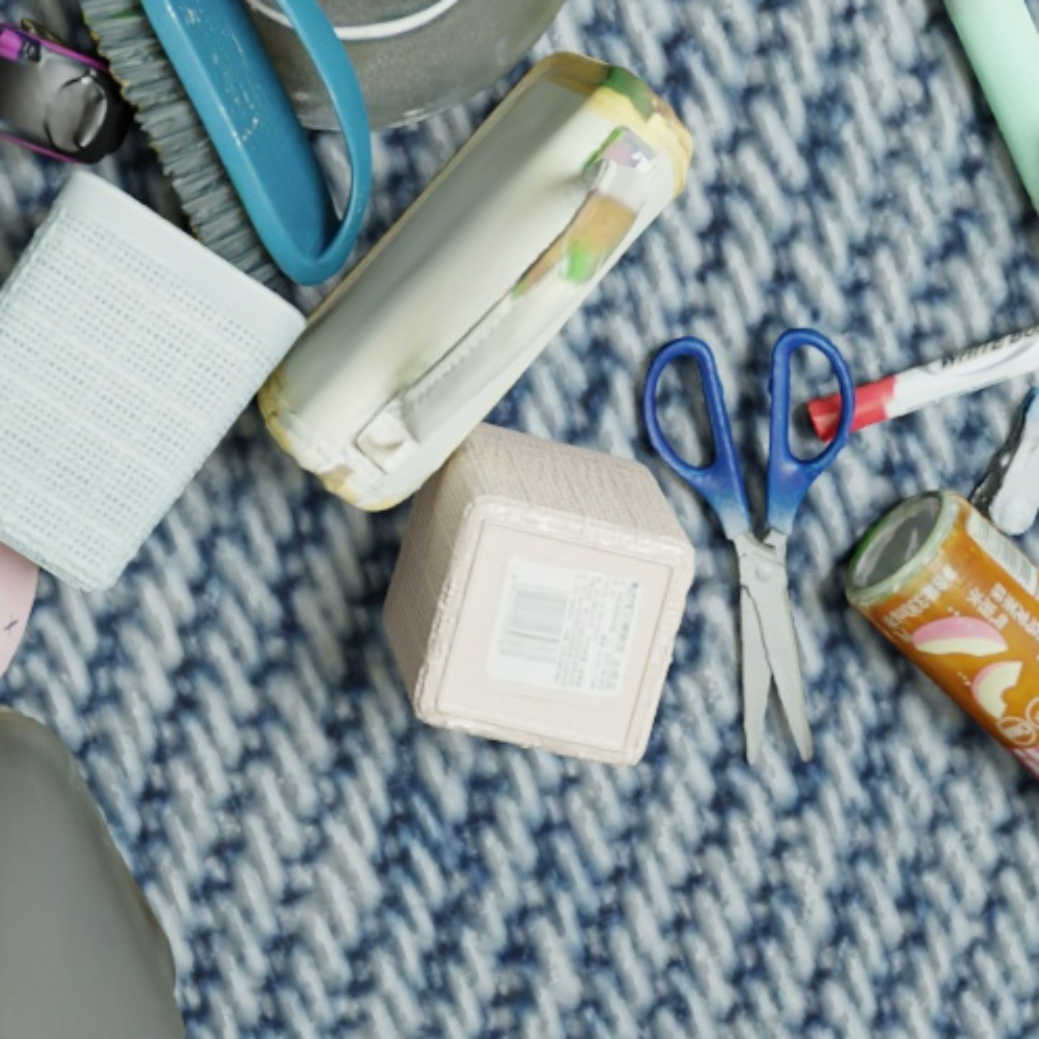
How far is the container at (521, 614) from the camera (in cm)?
66.1
